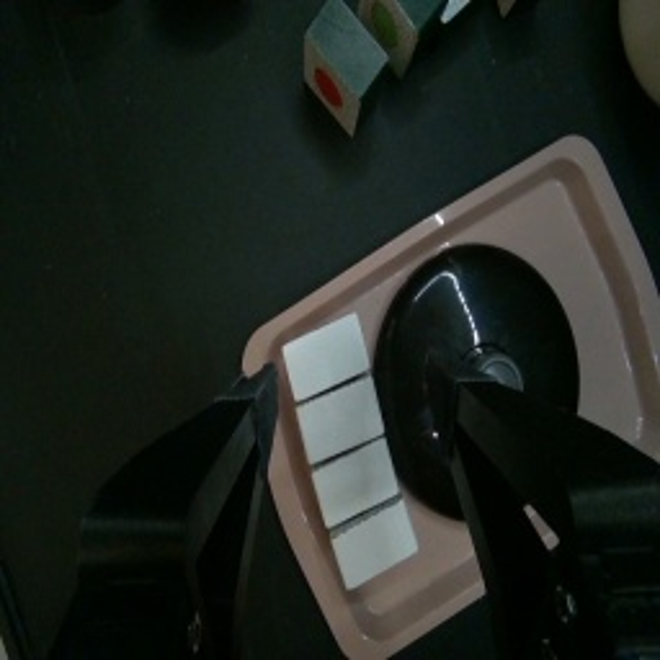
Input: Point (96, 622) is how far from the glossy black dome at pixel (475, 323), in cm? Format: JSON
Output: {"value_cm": 19.1}
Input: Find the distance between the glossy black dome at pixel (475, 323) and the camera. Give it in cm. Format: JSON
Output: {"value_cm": 21.4}
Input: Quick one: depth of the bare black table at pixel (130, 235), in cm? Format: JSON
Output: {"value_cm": 22.2}
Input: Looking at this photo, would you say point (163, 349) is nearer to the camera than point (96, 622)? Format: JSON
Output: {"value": false}
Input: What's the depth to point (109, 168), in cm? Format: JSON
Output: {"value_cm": 22.3}
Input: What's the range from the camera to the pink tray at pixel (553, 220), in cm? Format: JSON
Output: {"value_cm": 23.1}
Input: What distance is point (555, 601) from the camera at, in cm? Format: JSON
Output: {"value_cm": 7.6}
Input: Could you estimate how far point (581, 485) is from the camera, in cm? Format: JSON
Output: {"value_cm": 7.1}
